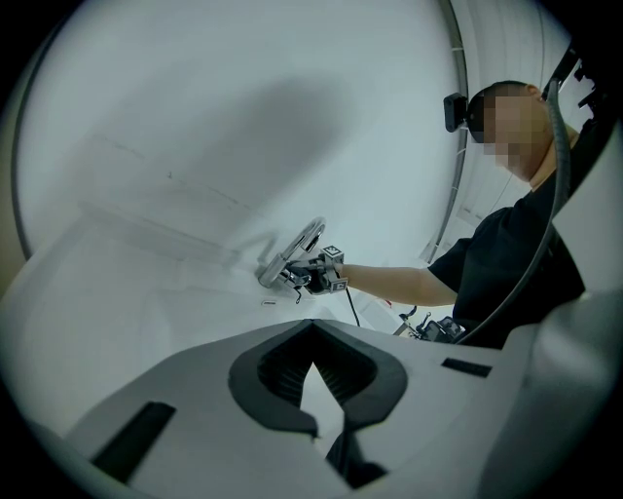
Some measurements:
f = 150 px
From the lens, the faucet at (274, 270) is about 0.419 m away.
The image puts pixel (245, 179) at a depth of 0.310 m.
The estimated depth of pixel (187, 309) from the camera is 0.232 m.
A straight line from the faucet at (274, 270) to pixel (346, 174) would be 0.396 m long.
Between pixel (346, 174) and pixel (256, 207), the greater distance from the camera belongs to pixel (346, 174).
